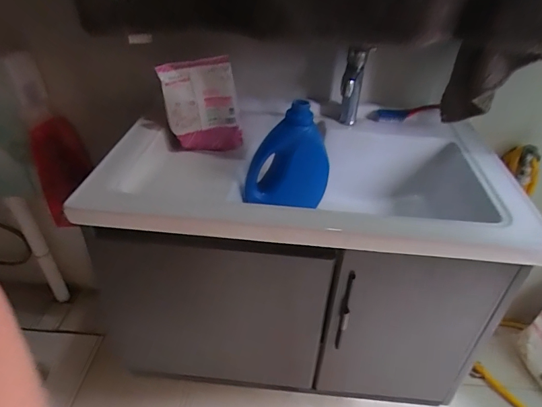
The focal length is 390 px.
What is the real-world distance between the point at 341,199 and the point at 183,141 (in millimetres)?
432

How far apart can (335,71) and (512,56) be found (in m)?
0.351

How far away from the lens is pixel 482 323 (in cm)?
73.5

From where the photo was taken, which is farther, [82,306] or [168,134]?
[82,306]

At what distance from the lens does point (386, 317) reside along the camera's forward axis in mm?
768

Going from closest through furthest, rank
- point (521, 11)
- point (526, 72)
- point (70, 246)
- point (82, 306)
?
point (521, 11) < point (526, 72) < point (70, 246) < point (82, 306)

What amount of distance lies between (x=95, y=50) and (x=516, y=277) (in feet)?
3.160

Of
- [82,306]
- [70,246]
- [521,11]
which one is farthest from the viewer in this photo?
[82,306]

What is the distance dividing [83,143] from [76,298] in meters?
0.717

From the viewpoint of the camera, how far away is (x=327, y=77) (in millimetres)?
938

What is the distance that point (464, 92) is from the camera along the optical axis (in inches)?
32.56

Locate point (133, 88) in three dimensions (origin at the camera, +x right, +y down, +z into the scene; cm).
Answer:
(-32.3, -27.0, 91.4)

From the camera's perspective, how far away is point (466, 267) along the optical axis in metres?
0.660

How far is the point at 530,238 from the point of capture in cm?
62.1

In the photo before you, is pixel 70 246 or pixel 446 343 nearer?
pixel 446 343

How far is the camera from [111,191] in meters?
0.674

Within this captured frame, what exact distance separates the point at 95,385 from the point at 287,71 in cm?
111.7

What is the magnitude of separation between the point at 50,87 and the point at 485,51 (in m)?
0.977

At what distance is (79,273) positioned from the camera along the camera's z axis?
54.66 inches

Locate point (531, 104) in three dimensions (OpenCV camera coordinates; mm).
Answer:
(625, -237, 931)

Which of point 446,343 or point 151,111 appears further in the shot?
point 151,111

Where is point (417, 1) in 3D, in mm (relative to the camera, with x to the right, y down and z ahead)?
(251, -346, 665)

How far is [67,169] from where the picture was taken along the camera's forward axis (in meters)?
1.051
